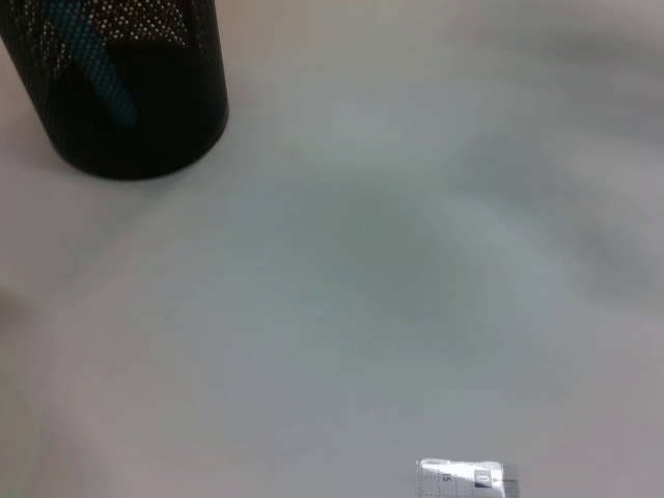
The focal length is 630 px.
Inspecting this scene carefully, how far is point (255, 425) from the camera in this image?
8.46 inches

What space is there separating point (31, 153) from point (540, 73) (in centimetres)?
23.9

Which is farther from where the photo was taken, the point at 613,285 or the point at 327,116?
the point at 327,116

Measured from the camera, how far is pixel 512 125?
0.962 feet

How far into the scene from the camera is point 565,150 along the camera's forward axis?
0.286 meters

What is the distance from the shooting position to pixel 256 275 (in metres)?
0.247

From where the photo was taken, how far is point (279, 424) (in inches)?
8.48

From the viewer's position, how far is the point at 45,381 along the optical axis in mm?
221

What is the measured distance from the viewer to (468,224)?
0.262 metres

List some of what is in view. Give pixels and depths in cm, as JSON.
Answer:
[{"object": "pen holder", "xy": [126, 93], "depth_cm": 23.4}]

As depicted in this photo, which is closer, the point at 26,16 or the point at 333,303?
the point at 26,16

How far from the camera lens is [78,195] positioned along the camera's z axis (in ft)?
0.866

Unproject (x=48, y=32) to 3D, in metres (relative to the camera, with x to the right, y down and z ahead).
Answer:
(-0.091, -0.072, 0.211)

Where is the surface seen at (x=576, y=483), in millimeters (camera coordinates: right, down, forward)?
(82, 76, 208)

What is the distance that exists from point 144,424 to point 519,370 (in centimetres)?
13.2

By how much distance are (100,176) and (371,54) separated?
0.144 meters

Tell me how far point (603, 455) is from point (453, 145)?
0.141m

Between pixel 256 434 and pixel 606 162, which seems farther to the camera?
pixel 606 162
